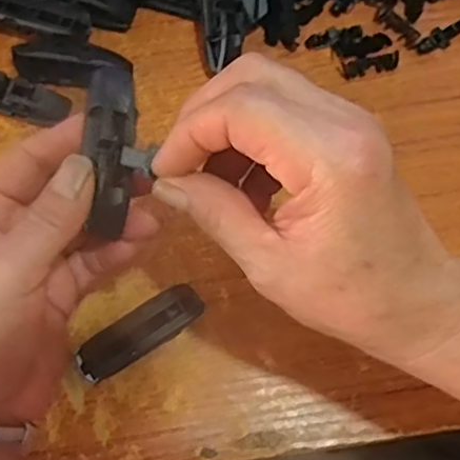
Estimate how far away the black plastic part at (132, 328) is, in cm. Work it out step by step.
Endpoints: (79, 370), (198, 295)
Actual span ≈ 7.6 cm
Span in pixels = √((198 − 79)² + (370 − 295)²) = 141 px
Focal length ≈ 650 px
Distance from the camera = focal length × actual span ÷ span in pixels = 650 × 7.6 ÷ 141 = 35.0 cm
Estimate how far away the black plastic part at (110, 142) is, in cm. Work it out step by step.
Endpoints: (112, 65), (101, 240)
Actual span ≈ 7.5 cm
Span in pixels = √((112 − 101)² + (240 − 65)²) = 175 px
Distance from the camera = focal length × actual span ÷ span in pixels = 650 × 7.5 ÷ 175 = 27.9 cm
